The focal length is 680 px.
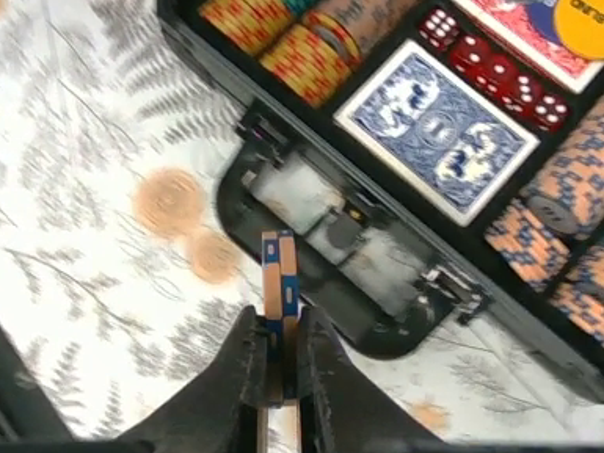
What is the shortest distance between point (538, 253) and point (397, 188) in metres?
0.075

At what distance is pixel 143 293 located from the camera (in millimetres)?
370

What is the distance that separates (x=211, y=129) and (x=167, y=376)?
0.142 m

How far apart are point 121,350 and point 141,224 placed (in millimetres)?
70

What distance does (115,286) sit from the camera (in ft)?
1.218

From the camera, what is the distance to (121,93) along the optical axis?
1.310 feet

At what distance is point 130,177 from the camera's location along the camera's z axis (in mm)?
387

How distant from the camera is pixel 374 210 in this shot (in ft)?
1.089

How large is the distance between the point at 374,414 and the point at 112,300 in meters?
0.306

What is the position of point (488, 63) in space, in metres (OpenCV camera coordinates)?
(0.103, -0.090, 0.378)

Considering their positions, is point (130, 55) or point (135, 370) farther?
point (130, 55)

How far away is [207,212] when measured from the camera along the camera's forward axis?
1.252ft

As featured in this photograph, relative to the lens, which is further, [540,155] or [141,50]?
[141,50]

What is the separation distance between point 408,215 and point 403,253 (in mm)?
52

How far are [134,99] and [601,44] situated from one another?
0.866ft

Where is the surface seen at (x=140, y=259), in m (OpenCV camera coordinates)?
(-0.090, 0.018, 0.375)

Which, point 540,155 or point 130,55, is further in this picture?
point 130,55

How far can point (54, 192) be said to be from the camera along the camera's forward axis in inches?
15.12

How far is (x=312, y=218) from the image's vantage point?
14.96 inches

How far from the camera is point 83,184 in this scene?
0.385 metres

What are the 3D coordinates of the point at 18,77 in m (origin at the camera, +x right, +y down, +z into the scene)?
(-0.170, -0.089, 0.401)
